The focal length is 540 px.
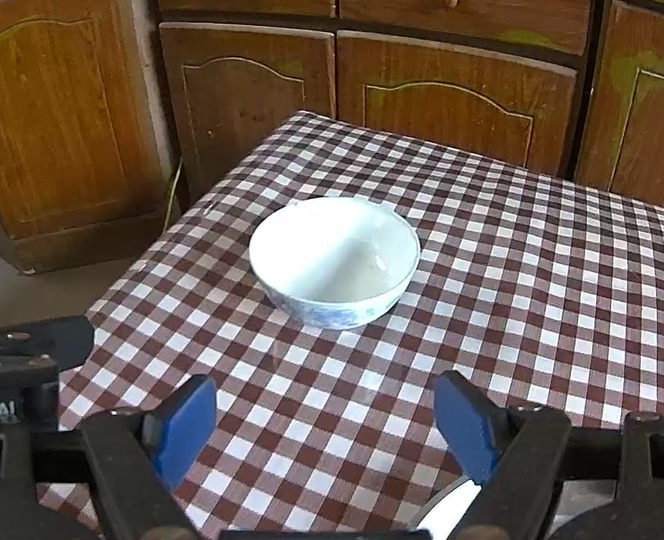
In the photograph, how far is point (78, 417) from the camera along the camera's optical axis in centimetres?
35.6

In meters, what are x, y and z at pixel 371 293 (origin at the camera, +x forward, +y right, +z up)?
(0.440, 0.033, -0.019)

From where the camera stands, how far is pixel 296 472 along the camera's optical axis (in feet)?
1.112

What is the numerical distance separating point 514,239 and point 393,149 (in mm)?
216

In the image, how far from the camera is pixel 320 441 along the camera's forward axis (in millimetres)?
357

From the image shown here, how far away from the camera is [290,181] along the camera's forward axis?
0.590 metres

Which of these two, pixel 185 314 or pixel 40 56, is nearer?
pixel 185 314

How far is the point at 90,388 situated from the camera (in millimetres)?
376

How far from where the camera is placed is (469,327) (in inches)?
16.79

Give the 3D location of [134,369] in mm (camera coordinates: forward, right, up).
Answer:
(394, -154, -78)

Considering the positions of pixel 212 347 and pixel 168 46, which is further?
pixel 168 46

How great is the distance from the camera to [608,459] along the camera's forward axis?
0.079 m

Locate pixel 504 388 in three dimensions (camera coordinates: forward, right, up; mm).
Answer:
(380, 129, -89)

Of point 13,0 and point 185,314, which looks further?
point 13,0

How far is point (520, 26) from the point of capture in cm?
63.4

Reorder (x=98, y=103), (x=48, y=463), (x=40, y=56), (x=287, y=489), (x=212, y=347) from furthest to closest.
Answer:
(x=98, y=103) → (x=40, y=56) → (x=212, y=347) → (x=287, y=489) → (x=48, y=463)

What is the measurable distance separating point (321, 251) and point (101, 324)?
0.198 meters

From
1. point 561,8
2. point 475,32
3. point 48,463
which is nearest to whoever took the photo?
point 48,463

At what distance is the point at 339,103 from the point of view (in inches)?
32.98

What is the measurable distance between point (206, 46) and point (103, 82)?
0.228 metres

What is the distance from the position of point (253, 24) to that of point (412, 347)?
65.0 centimetres

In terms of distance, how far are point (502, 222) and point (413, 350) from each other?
0.636 feet

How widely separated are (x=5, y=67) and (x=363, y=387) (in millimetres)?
919
